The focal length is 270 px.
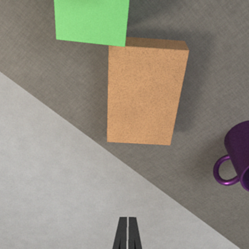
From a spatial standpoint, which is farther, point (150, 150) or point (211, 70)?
point (150, 150)

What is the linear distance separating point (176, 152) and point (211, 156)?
0.067 meters

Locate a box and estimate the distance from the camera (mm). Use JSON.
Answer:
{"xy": [145, 89], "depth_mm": 371}

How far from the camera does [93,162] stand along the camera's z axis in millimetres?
1436

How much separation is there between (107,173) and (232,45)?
120.2cm

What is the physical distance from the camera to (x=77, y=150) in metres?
1.386

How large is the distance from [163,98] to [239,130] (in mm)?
152

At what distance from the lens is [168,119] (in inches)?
15.74

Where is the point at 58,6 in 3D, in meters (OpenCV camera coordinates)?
(-0.068, -0.122, 0.278)

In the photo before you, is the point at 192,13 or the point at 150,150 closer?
the point at 192,13

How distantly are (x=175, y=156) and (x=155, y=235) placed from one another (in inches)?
59.41

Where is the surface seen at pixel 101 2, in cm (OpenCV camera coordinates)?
(-2.4, -12.5, 27.5)

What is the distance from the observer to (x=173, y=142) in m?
0.475

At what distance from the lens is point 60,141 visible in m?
1.354

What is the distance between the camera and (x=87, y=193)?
1.582 m

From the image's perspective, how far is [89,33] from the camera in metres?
0.294

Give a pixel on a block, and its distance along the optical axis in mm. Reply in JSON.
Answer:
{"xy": [92, 21], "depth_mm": 286}

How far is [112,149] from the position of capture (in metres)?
0.488

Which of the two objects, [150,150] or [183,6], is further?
[150,150]
